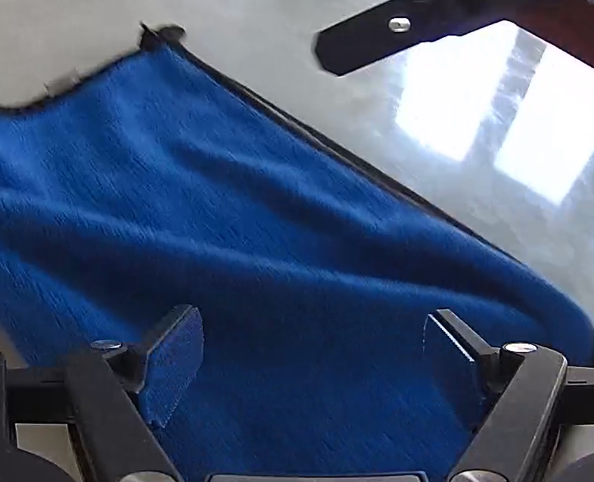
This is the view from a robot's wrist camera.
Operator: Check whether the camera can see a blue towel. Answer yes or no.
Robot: Yes
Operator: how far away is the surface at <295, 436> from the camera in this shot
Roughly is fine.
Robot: 0.16 metres
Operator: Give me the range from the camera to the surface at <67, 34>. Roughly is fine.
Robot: 0.29 metres
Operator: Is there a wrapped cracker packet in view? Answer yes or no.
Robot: No
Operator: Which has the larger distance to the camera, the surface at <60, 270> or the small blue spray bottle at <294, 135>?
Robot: I can't tell, because I don't see any small blue spray bottle.
